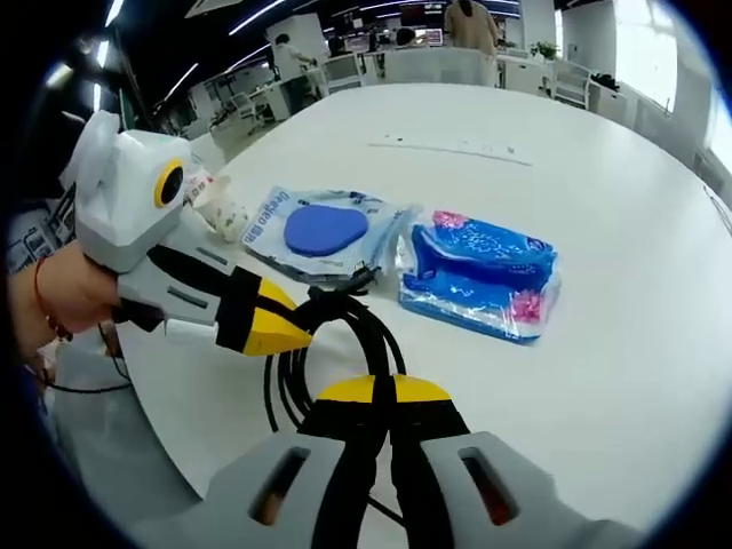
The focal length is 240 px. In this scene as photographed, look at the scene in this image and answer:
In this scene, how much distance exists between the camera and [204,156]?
143.7 centimetres

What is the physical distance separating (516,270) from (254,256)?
29.1cm

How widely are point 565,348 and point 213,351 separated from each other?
1.125 ft

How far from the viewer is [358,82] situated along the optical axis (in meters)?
2.15

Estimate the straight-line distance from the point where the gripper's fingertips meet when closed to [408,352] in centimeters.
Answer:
5.3

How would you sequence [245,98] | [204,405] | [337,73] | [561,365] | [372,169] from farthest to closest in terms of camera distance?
[245,98]
[337,73]
[372,169]
[204,405]
[561,365]

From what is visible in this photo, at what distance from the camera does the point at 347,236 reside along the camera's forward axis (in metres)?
0.25

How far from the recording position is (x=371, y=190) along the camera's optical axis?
0.31 m

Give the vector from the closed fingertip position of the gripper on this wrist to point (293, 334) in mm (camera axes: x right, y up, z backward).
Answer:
(-65, 13, -13)

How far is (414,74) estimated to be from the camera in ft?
6.63

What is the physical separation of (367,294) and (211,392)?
0.648 feet

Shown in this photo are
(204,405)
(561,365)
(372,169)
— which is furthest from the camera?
(372,169)

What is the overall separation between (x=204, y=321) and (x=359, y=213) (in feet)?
0.67

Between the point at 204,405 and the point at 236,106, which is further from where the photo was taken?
the point at 236,106

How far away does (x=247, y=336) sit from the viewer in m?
0.12

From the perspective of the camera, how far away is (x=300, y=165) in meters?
0.41

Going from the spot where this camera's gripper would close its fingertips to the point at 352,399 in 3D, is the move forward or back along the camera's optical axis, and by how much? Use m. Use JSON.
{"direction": "back", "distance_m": 0.048}

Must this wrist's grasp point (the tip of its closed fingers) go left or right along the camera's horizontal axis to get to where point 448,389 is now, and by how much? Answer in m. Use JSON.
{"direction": "right", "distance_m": 0.039}

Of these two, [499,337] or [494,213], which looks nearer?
[499,337]

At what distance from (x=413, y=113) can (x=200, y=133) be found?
3.60 metres

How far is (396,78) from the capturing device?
12.817 ft

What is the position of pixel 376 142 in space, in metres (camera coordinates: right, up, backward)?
(-0.005, 0.232, -0.408)

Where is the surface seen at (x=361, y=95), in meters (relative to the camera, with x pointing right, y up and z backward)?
(-0.063, 0.620, -0.712)

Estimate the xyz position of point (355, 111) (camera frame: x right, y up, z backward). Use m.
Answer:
(-0.069, 0.439, -0.578)

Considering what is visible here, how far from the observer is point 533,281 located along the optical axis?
169 mm

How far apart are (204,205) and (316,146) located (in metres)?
0.29

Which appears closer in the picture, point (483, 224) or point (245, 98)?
point (483, 224)
